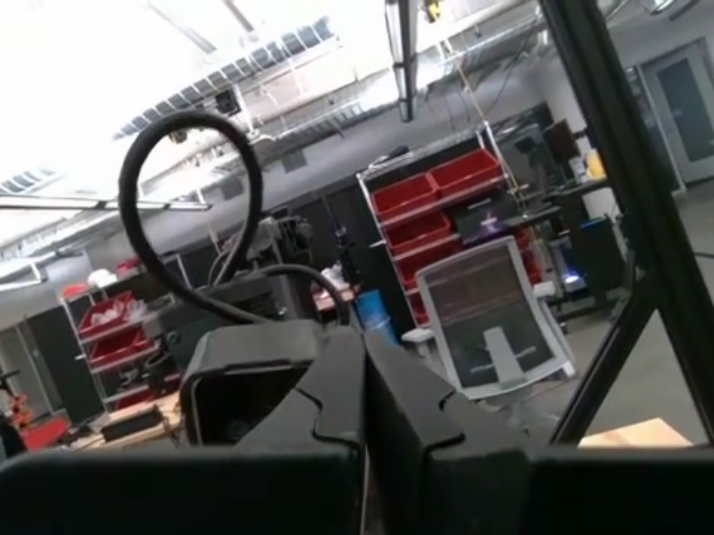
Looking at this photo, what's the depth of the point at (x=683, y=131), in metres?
The camera is 5.009 metres from the point at (x=683, y=131).
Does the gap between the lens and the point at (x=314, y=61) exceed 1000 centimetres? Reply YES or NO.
NO.
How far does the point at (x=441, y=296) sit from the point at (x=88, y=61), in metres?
2.819 metres or so.
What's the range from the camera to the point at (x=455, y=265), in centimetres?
226.2 centimetres, roughly.
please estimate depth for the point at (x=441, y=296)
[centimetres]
It's 226.0 centimetres away.
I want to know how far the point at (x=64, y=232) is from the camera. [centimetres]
It's roughly 469.6 centimetres from the lens.
